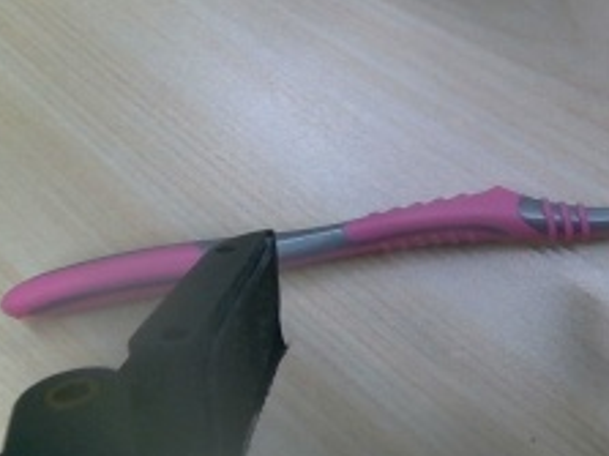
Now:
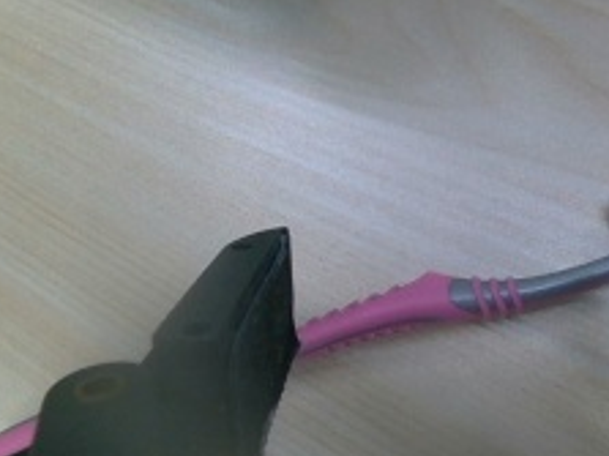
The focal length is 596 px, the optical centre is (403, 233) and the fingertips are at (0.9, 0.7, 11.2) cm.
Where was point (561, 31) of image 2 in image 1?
out of view
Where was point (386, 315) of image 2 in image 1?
[450, 219]
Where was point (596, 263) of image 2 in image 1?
out of view
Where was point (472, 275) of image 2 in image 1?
[542, 196]
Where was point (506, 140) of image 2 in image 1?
[592, 78]
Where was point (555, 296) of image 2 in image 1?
out of view
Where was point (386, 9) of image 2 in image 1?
out of view
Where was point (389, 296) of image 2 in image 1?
[455, 201]
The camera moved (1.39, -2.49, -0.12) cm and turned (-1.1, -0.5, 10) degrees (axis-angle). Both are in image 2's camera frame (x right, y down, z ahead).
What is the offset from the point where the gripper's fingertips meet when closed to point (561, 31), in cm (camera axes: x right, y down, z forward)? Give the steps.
Match in image 1: out of view, so can't triangulate
Depth ≈ 14.6 cm
Right of the camera = (x - centre x) · depth / focal length = (561 - 403) · 14.6 / 596 = 3.9 cm
Down from the camera = (y - centre y) · depth / focal length = (31 - 233) · 14.6 / 596 = -4.9 cm
From the fingertips = (right, down, depth) - fingertips = (3.9, -4.9, 14.6) - (0.9, 0.7, 11.2) = (3.0, -5.6, 3.4) cm
If I closed now, would that point be between the fingertips? no
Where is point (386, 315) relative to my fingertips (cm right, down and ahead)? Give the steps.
Match in image 1: (450, 219)
Lens distortion: small
Without the rotation = (450, 219) rotated by (1.1, 0.5, -10) degrees = (451, 199)
Disparity in y = 199 - 315 = -116 px
Pixels from centre = 199 - 233 = -34 px
Depth = (focal length · move down - pixels from centre · move ahead) / disparity = (596 · (-2.49) - (-34) · (-0.12)) / (-116) = (-1484.04 - 4.08) / (-116) = -1488.12 / (-116) = 12.8 cm
Right of the camera = (x - centre x) · depth / focal length = (386 - 403) · 12.8 / 596 = -0.4 cm
Down from the camera = (y - centre y) · depth / focal length = (315 - 233) · 12.8 / 596 = 1.8 cm
From the fingertips = (right, down, depth) - fingertips = (-0.4, 1.8, 12.8) - (0.9, 0.7, 11.2) = (-1.3, 1.1, 1.6) cm
If I closed now, would that point be between the fingertips? maybe
